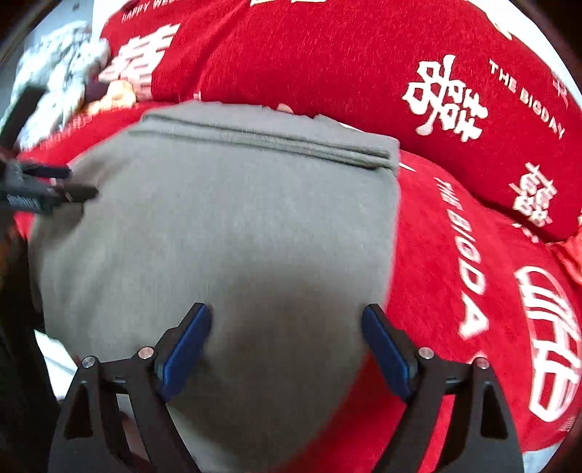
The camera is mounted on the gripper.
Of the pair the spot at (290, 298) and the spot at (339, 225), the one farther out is the spot at (339, 225).
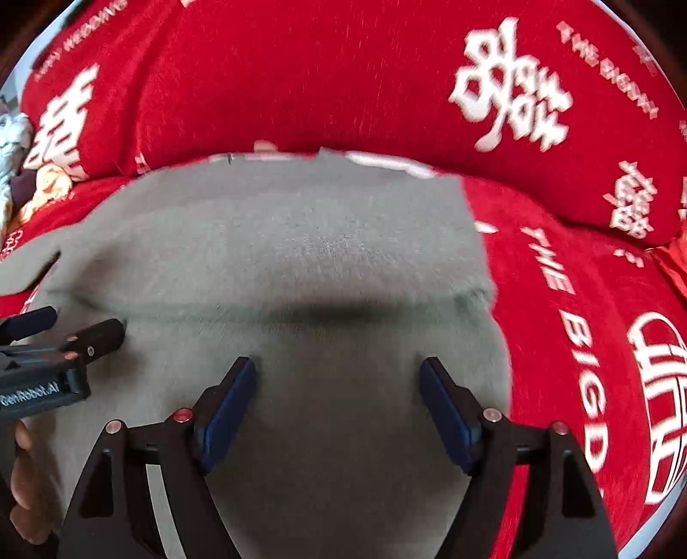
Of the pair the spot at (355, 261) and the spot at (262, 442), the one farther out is the spot at (355, 261).
